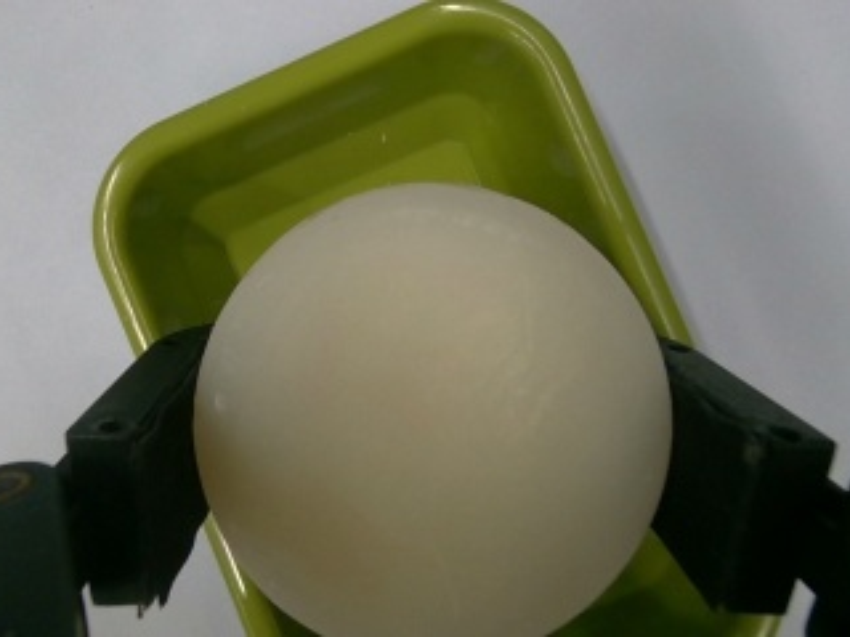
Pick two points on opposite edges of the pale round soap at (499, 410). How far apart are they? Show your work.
Actual span ≈ 6.0 cm
Edge pixels: (197, 410), (668, 410)
Span in pixels = 668 − 197 = 471 px
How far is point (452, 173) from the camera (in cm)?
12.5
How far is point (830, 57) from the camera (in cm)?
12.9
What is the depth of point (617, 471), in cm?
6.8
